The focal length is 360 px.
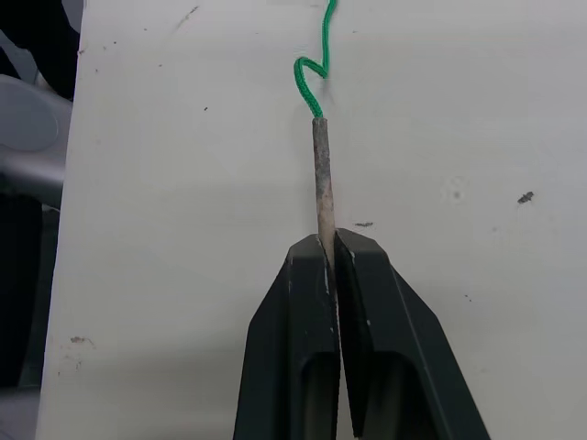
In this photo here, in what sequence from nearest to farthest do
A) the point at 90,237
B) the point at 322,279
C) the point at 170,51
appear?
1. the point at 322,279
2. the point at 90,237
3. the point at 170,51

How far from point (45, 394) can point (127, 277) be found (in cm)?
3.9

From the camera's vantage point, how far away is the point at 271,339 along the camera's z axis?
6.4 centimetres

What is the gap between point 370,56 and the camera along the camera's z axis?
0.15 m

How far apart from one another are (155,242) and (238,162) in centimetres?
3.9

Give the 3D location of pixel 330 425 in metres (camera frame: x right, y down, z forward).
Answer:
(0.007, 0.037, 0.063)

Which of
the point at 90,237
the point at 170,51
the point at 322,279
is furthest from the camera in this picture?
the point at 170,51

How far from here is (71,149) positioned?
13.1cm

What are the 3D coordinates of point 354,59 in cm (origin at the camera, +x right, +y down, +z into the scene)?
(2.5, -6.5, 14.6)

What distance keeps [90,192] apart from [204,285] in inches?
2.11

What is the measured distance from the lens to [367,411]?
0.07 m

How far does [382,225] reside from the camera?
12.1 cm

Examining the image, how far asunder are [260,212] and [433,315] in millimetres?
69

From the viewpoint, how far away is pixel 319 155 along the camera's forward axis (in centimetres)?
11.9

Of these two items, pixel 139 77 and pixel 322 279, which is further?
pixel 139 77

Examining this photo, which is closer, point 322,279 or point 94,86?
point 322,279

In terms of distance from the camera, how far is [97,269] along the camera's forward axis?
0.12 meters

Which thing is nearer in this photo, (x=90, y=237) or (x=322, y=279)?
(x=322, y=279)

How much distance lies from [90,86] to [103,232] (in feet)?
0.21

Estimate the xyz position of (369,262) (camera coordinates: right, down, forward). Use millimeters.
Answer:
(16, 9, 75)

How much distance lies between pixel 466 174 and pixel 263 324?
100 millimetres

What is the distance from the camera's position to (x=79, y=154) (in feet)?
0.43

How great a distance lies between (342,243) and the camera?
0.09m
